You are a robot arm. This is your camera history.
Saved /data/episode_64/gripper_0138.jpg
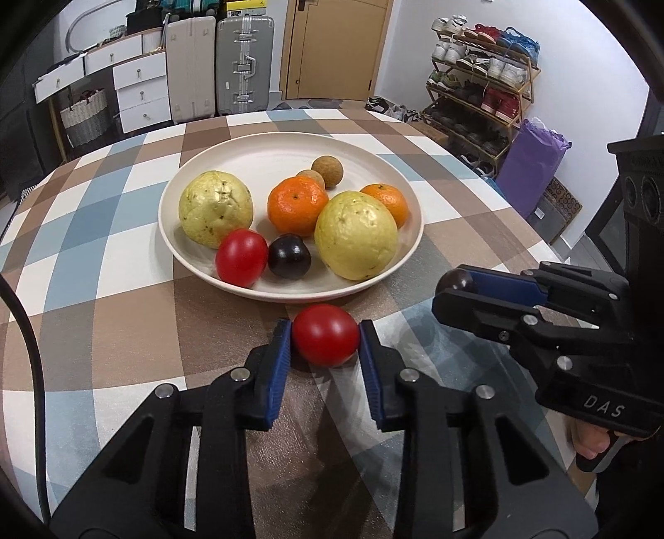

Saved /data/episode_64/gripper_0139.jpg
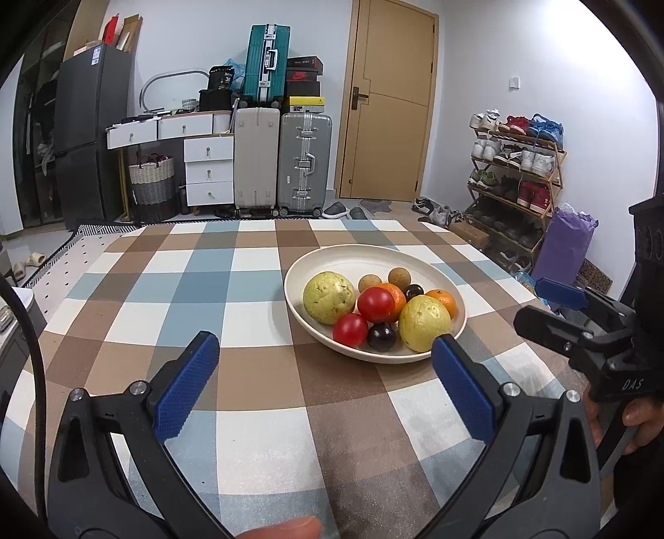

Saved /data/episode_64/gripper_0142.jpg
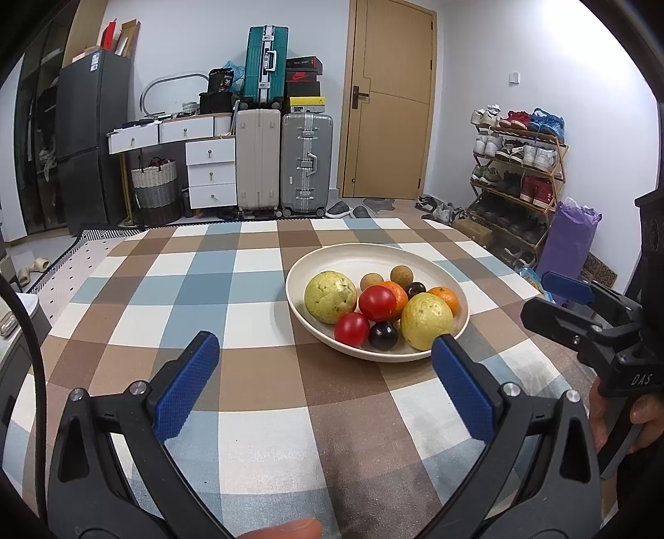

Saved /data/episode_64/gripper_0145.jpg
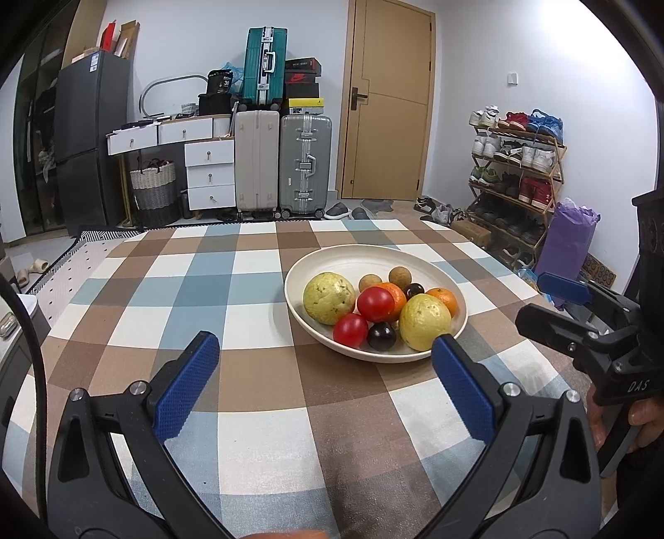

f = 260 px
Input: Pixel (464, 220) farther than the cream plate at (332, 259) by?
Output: 1267 millimeters
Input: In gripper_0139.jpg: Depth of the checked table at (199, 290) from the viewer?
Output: 270 millimeters
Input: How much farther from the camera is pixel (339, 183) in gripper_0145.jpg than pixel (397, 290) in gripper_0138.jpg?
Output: 2129 millimeters
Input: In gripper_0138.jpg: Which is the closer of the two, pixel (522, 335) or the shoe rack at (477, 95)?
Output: Pixel (522, 335)
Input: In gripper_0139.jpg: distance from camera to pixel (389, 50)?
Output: 1714 millimeters
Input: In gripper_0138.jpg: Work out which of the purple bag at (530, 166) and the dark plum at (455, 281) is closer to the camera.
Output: The dark plum
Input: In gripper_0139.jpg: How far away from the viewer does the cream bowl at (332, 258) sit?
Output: 330 millimeters
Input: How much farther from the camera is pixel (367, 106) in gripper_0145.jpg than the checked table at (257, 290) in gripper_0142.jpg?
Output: 1699 millimeters
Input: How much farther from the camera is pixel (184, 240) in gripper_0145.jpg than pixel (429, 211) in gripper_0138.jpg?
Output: 162 millimeters
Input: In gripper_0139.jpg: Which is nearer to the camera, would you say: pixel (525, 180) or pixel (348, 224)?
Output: Pixel (348, 224)
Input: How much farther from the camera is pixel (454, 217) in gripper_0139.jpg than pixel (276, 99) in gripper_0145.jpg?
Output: 371 millimeters
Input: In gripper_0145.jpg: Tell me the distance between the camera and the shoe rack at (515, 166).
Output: 1161 millimeters
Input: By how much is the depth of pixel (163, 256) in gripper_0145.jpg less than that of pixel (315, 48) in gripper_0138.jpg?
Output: 1254 millimeters
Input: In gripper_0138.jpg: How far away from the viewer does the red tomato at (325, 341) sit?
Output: 104 millimeters
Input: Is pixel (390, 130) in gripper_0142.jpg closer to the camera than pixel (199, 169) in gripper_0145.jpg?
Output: Nope
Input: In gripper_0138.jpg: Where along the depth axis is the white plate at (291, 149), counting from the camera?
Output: 245 millimeters
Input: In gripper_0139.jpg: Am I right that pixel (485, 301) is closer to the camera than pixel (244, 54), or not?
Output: Yep
